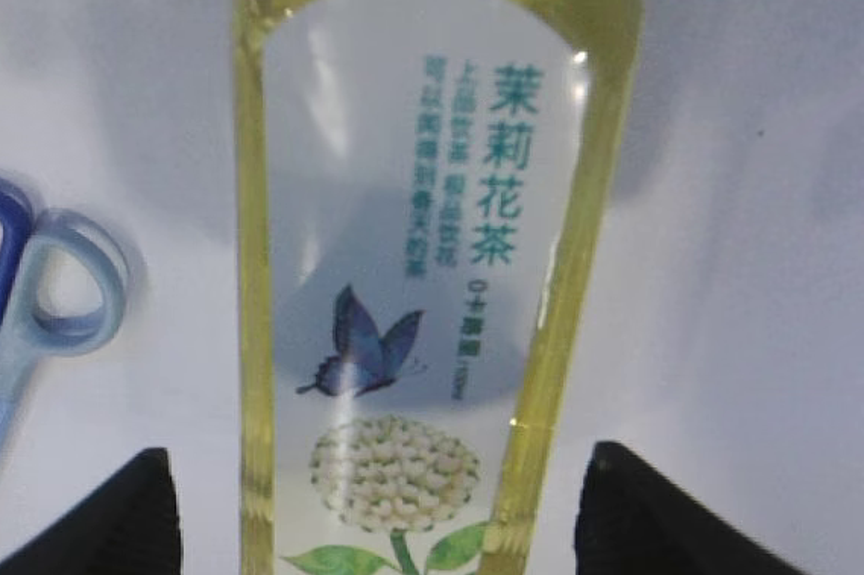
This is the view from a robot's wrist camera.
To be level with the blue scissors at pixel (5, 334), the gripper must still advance 0.07 metres.
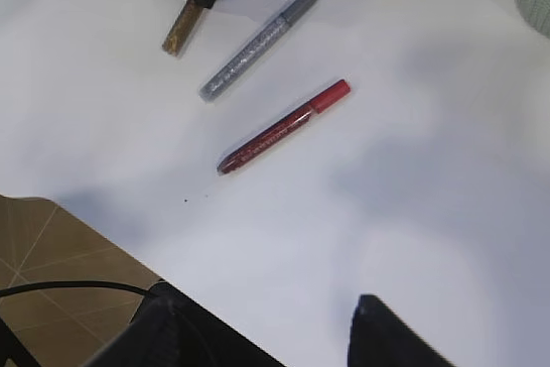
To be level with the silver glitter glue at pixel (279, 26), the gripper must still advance 0.35 metres.
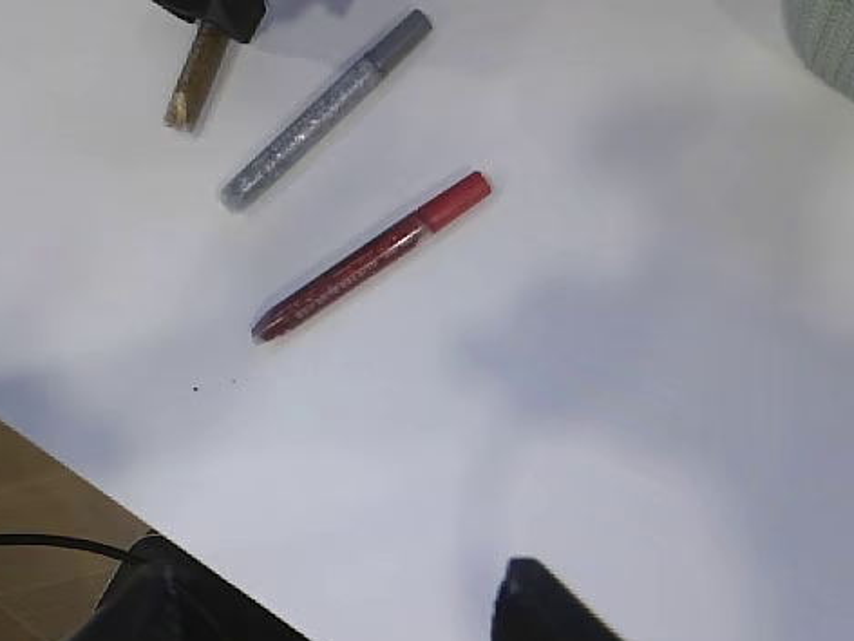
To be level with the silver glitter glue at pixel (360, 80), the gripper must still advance 0.35 metres.
